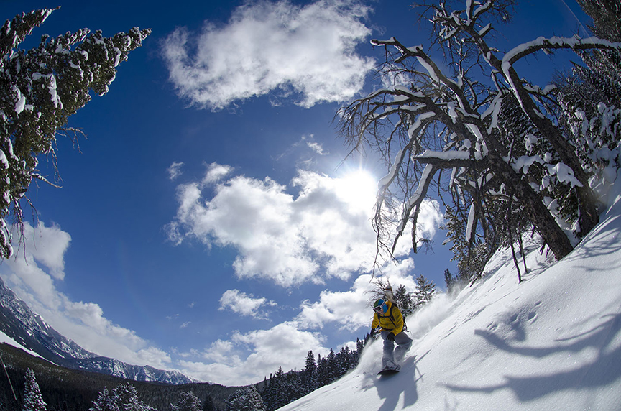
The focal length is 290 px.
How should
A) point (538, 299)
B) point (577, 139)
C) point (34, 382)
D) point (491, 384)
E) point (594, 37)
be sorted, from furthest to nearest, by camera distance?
1. point (34, 382)
2. point (577, 139)
3. point (594, 37)
4. point (538, 299)
5. point (491, 384)

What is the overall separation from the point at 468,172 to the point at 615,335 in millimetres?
4495

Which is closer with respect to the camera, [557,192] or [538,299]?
[538,299]

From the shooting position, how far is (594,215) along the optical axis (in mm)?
4801

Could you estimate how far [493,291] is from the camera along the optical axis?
5836 mm

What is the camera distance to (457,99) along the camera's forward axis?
7027 mm

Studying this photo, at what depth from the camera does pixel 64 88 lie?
29.3ft

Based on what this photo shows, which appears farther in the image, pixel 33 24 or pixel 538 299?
pixel 33 24

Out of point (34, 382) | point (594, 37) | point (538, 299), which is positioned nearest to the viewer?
point (538, 299)

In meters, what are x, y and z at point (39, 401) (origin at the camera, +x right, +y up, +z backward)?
(-46.14, -33.31, -48.88)

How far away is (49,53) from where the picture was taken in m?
8.52

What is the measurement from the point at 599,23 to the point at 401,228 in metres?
17.6

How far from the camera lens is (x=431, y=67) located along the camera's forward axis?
708 cm

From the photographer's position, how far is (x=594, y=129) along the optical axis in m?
6.00

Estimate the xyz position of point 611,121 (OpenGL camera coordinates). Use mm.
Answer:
(6009, 1673, -5742)

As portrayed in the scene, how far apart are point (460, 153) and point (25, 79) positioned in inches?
447

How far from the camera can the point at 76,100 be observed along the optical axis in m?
9.29

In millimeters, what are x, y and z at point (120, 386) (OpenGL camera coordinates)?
(-36420, -34768, -55062)

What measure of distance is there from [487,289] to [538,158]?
3.08 metres

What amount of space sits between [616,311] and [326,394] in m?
4.59

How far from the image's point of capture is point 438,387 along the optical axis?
10.0 ft

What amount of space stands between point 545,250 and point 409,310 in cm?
1576
